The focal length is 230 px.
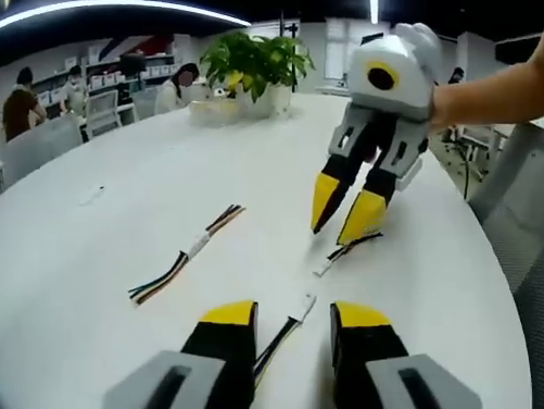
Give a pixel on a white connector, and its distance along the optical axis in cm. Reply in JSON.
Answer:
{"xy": [303, 305], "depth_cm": 15.5}

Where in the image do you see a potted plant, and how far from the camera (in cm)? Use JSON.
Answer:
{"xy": [255, 65], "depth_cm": 60.8}

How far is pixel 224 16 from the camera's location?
4.061 meters

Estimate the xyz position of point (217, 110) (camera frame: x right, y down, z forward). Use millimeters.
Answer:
(-181, -298, 682)

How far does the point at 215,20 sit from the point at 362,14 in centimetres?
367.3

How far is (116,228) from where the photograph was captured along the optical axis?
235mm

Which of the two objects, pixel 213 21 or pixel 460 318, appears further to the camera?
pixel 213 21

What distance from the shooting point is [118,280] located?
6.72 inches

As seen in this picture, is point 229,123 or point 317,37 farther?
point 317,37

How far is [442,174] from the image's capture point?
1.168 feet

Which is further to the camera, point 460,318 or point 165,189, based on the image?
point 165,189

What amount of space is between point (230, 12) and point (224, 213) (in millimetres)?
5982

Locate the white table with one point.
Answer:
[84,252]

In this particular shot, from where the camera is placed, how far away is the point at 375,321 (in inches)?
3.18

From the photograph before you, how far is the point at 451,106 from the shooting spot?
0.181 meters

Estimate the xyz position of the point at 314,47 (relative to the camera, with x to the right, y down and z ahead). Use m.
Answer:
(0.929, -3.811, 4.561)

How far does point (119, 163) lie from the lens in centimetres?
43.2

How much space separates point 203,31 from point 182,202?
6.854m

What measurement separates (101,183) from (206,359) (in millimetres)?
433

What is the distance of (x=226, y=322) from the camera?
0.272 ft
